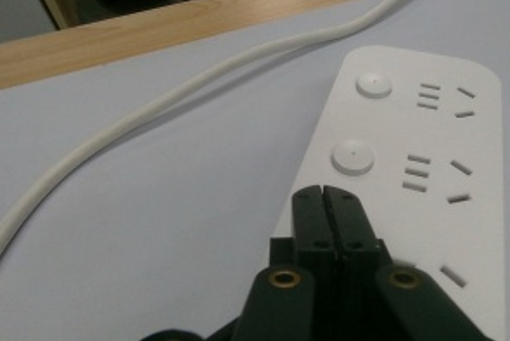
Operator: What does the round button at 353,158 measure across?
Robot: roughly 0.5in
